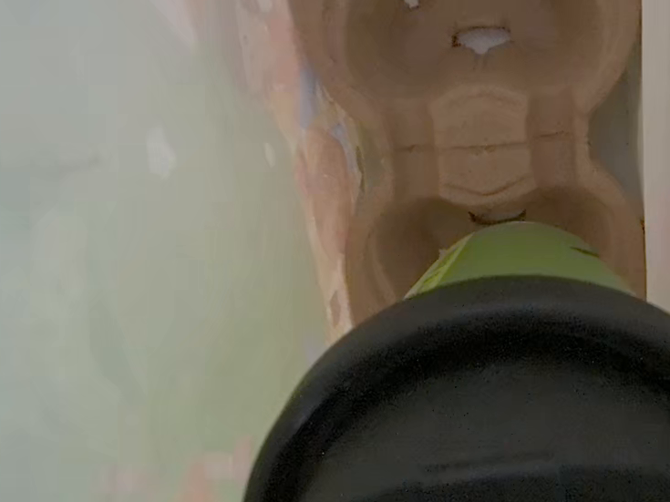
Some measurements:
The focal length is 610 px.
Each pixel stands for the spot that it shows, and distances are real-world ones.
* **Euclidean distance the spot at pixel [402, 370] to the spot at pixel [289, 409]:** 16 mm
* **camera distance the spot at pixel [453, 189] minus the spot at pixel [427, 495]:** 143 mm
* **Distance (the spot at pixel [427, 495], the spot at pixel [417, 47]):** 169 mm
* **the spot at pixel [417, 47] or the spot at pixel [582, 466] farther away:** The spot at pixel [417, 47]
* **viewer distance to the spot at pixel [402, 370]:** 82 mm
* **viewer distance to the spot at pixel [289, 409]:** 85 mm
